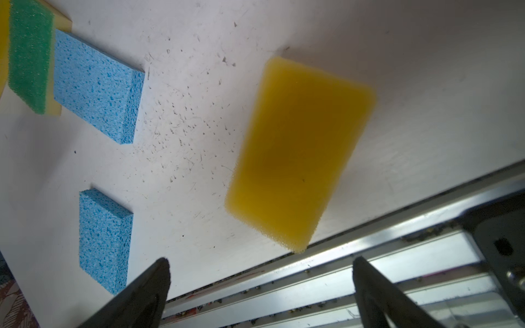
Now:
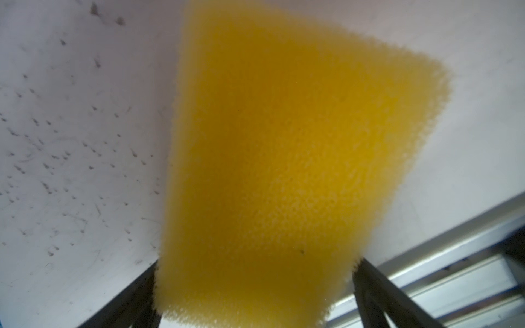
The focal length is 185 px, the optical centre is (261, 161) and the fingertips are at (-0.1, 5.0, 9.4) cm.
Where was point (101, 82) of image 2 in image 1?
[219, 91]
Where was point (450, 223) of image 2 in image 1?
[416, 197]
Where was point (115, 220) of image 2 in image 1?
[208, 165]
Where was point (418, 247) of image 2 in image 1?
[393, 213]
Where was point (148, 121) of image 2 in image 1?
[236, 111]
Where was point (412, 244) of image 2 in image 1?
[388, 209]
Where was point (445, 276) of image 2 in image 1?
[416, 242]
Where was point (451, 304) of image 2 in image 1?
[422, 268]
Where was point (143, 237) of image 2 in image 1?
[220, 177]
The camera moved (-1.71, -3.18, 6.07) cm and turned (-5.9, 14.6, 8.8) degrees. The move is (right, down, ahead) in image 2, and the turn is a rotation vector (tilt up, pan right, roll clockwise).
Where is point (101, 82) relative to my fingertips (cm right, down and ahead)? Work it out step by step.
In image 1: (219, 91)
Lens distortion: small
With the camera's turn undone = (219, 91) rotated by (5.9, -14.6, -8.8) degrees = (148, 72)
Parallax in x = 148 − 101 = 47 px
Pixels from centre = 148 − 261 = -113 px
Depth = (focal length × move right − pixels from centre × move ahead) ÷ parallax = (185 × (-1.71) − (-113) × 6.07) ÷ 47 = (-316.35 − (-685.91)) ÷ 47 = 369.56 ÷ 47 = 7.9 cm
Right of the camera ≈ -6.9 cm
Down from the camera ≈ -3.2 cm
Offset = (right, down, depth) − fingertips = (-6.9, -3.2, 7.9) − (-0.1, 5.0, 9.4) = (-6.8, -8.2, -1.5) cm
If I closed now, would that point be between the fingertips? no
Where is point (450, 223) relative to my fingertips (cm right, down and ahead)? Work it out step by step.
In image 1: (416, 197)
Lens distortion: small
With the camera's turn undone = (416, 197) rotated by (5.9, -14.6, -8.8) degrees = (350, 157)
Parallax in x = 350 − 450 = -100 px
Pixels from centre = 350 − 261 = 89 px
Depth = (focal length × move right − pixels from centre × move ahead) ÷ parallax = (185 × (-1.71) − 89 × 6.07) ÷ (-100) = (-316.35 − 540.23) ÷ (-100) = -856.58 ÷ (-100) = 8.6 cm
Right of the camera ≈ 8.8 cm
Down from the camera ≈ 2.7 cm
Offset = (right, down, depth) − fingertips = (8.8, 2.7, 8.6) − (-0.1, 5.0, 9.4) = (8.9, -2.3, -0.8) cm
If I closed now, would that point be between the fingertips? no
